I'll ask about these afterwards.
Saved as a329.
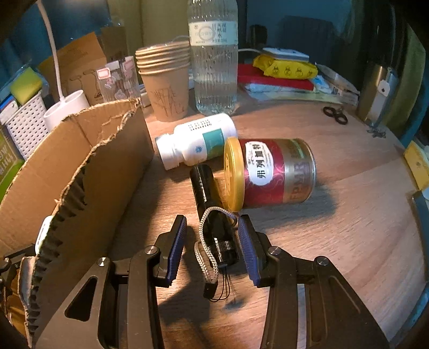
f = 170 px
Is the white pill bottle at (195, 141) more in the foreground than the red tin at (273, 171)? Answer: no
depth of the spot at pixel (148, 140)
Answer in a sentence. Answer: I'd estimate 0.156 m.
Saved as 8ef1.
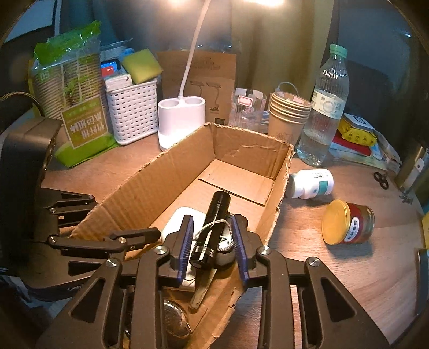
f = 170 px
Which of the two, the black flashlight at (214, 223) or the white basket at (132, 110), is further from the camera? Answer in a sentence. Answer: It would be the white basket.
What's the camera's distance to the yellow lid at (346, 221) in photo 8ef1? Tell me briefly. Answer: Approximately 0.134 m.
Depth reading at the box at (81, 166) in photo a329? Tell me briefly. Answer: Estimated at 0.073 m.
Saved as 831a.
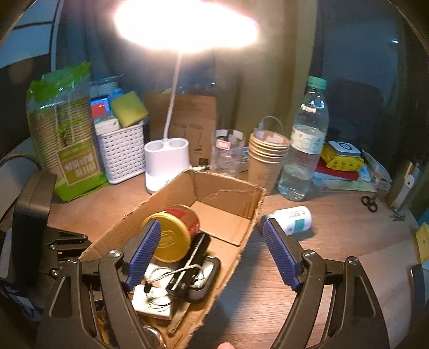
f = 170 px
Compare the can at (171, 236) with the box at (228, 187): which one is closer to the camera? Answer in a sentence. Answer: That would be the can.
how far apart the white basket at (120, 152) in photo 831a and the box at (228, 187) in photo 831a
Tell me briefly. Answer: Roughly 0.220 m in a straight line.
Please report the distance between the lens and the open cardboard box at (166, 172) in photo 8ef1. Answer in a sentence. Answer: I'd estimate 0.186 m.
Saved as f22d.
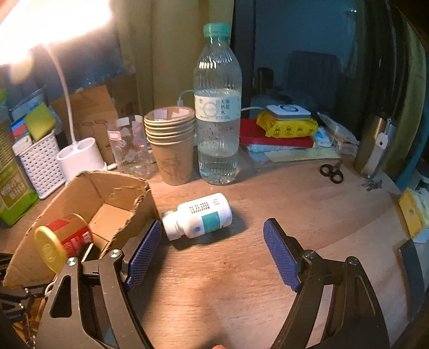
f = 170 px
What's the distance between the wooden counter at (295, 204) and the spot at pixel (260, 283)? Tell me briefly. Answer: Close to 0.135 m.
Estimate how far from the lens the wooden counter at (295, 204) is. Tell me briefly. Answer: Depth: 0.229 m.
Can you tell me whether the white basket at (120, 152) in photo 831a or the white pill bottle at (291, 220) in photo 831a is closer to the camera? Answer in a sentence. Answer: The closer one is the white pill bottle.
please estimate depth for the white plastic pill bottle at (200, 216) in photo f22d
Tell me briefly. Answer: Roughly 0.172 m.
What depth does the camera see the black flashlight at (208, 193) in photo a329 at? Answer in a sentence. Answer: That's 0.128 m.
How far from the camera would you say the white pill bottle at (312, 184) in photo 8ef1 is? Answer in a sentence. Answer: The white pill bottle at (312, 184) in photo 8ef1 sits about 0.197 m away.
